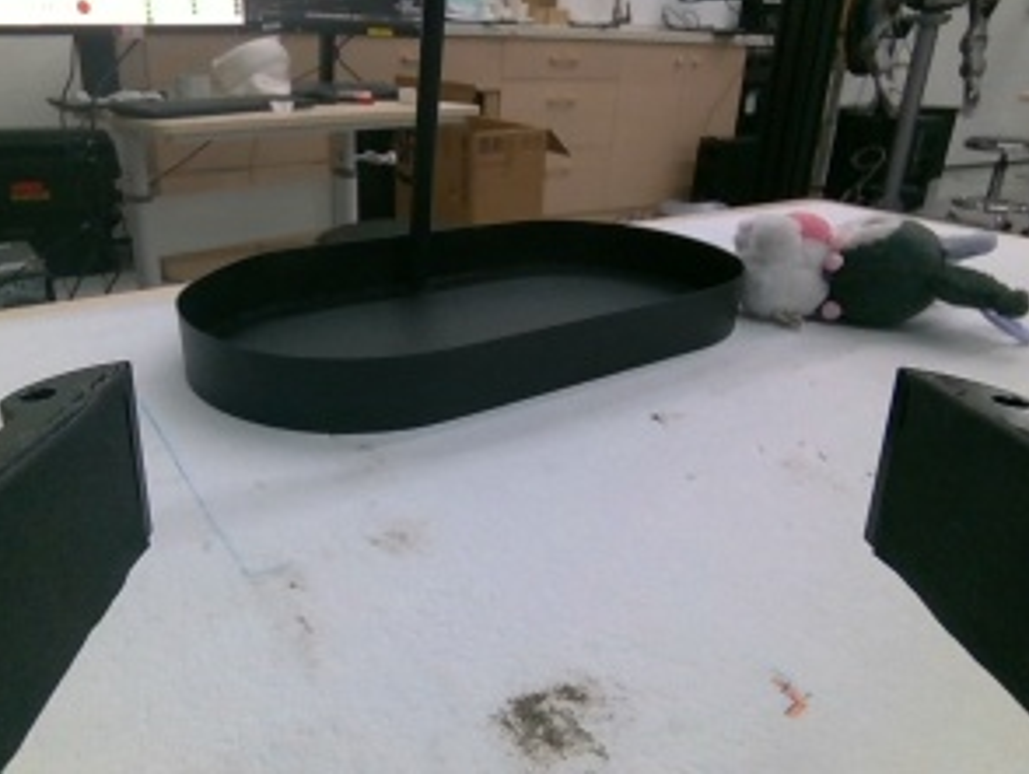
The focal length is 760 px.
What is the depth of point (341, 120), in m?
1.506
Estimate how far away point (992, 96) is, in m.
3.766
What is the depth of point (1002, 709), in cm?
16.8
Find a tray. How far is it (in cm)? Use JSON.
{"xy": [397, 330], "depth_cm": 37.9}
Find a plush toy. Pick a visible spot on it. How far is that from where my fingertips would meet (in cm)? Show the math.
Where the fingertips would meet: at (495, 404), depth ≈ 11.4 cm
Plush toy: at (859, 274), depth ≈ 38.6 cm
Forward = object depth − fingertip depth = 38.6 − 11.4 = 27.2 cm
Right of the fingertips ≈ 20.9 cm
Down from the fingertips ≈ -4.8 cm
Total distance = √(forward² + right² + down²) = √(27.2² + 20.9² + (-4.8)²) = 34.6 cm
